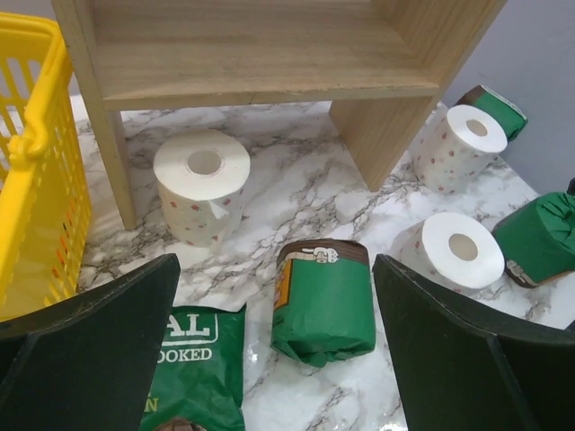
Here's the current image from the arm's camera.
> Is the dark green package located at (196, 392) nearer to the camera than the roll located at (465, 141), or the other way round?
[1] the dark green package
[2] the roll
[1] the dark green package
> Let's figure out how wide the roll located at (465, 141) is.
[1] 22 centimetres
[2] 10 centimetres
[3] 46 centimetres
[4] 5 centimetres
[2] 10 centimetres
